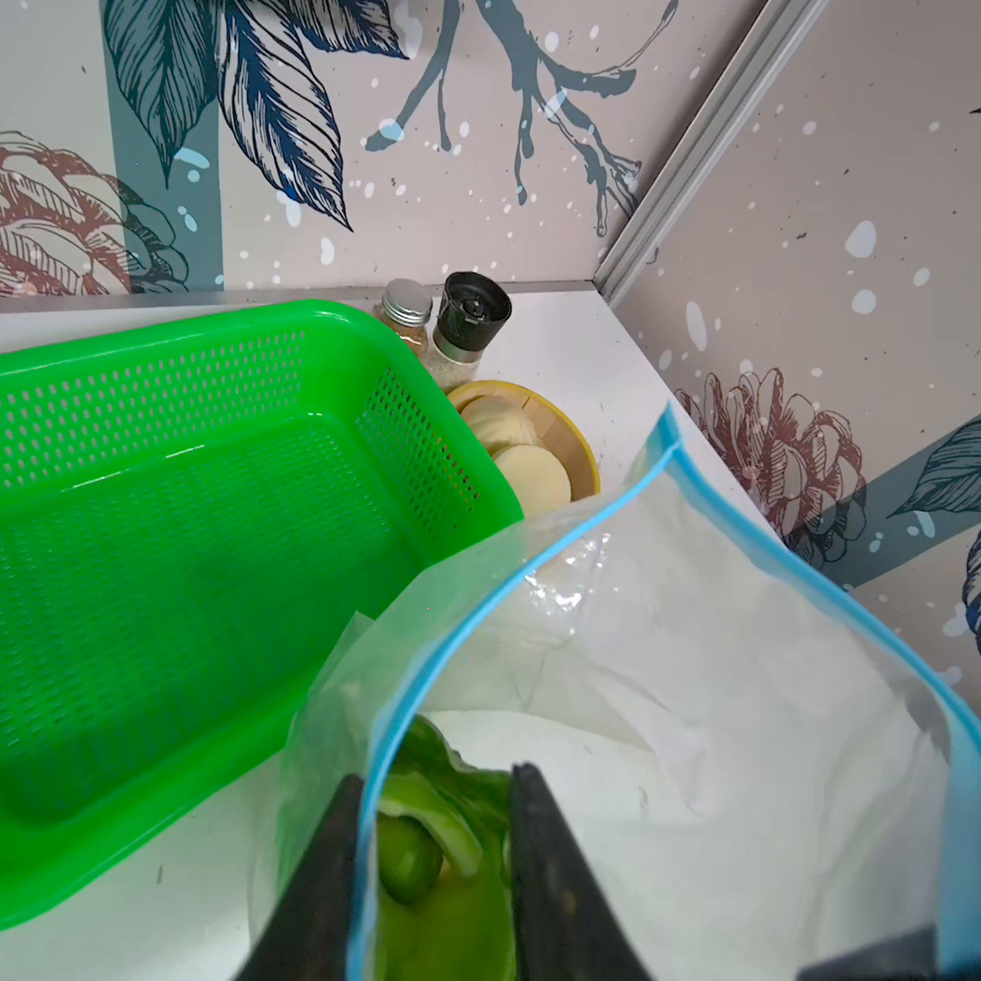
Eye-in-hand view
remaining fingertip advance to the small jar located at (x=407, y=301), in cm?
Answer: 41.1 cm
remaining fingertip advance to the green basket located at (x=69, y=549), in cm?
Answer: 25.0 cm
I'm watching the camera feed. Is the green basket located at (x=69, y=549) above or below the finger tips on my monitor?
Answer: above
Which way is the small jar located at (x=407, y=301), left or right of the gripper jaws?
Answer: left
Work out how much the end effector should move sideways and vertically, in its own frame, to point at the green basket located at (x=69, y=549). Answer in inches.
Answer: left 9.7 in; down 4.7 in
